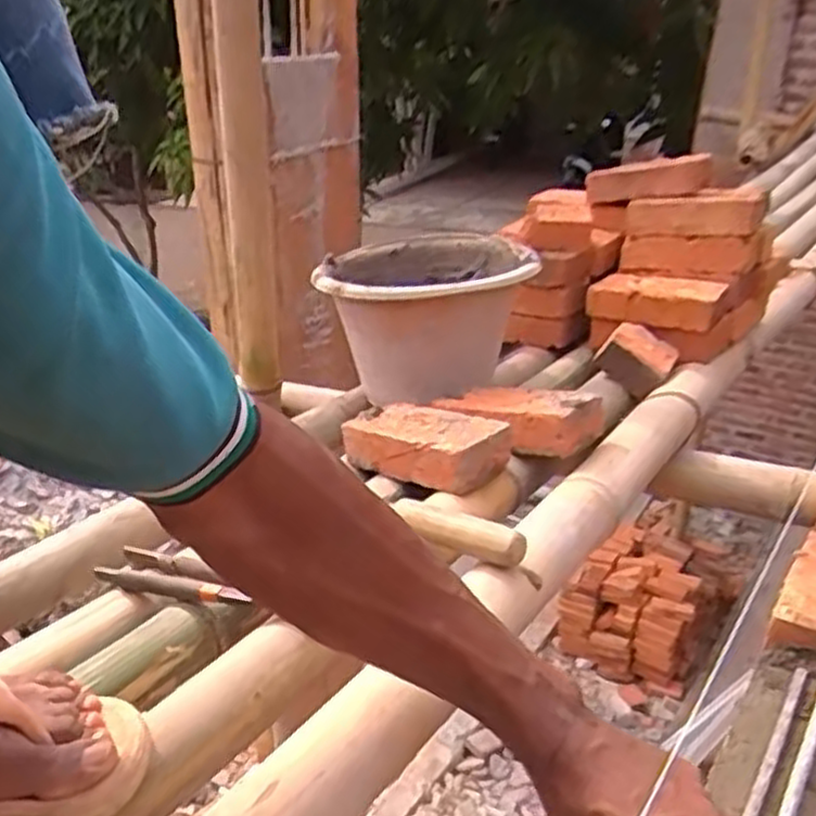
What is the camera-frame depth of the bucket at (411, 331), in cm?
96.5
